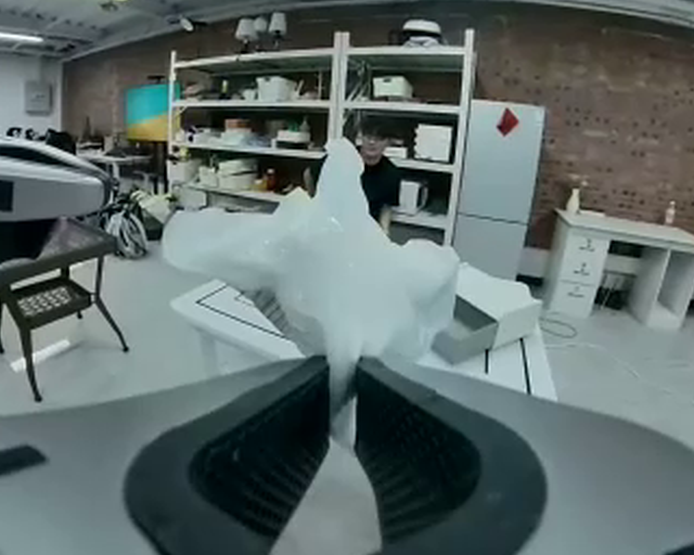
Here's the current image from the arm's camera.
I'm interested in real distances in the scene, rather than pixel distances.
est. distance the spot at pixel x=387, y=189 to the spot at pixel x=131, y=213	2.37 metres.
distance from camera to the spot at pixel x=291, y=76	2.97 metres.
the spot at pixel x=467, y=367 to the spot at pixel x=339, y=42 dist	2.53 metres.
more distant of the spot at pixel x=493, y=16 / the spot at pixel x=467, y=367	The spot at pixel x=493, y=16.
